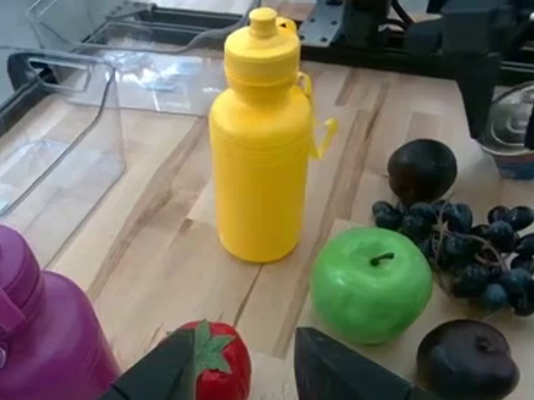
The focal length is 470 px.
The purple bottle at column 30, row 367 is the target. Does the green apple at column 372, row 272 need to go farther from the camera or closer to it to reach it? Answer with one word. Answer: closer
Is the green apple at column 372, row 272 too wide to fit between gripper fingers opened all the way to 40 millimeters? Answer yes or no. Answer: yes
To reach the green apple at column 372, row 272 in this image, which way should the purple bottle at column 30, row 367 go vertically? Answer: up
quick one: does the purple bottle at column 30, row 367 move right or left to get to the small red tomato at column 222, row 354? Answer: right
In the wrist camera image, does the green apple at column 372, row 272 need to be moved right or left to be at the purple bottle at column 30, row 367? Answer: left
